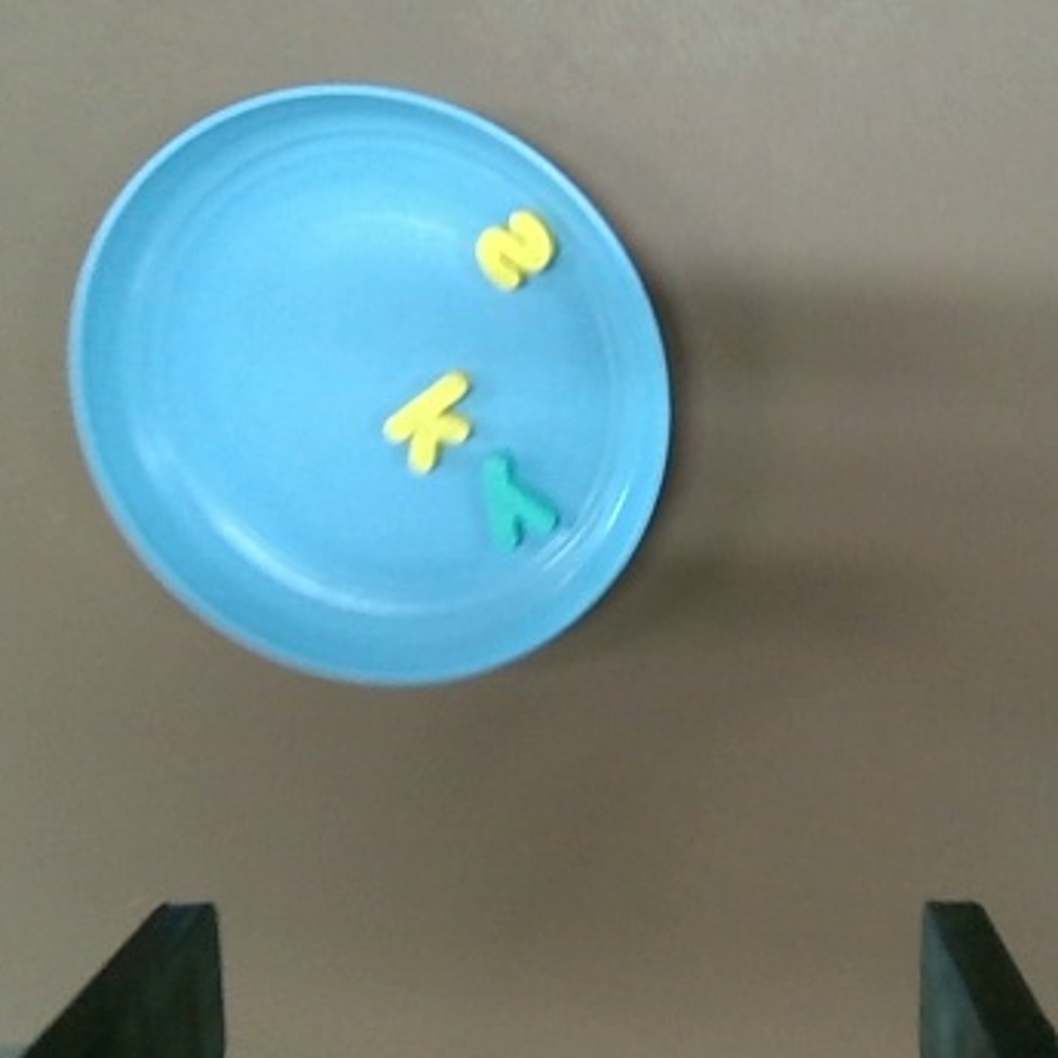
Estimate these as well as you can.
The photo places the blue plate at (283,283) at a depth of 39 centimetres.
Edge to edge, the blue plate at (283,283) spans 19 centimetres.
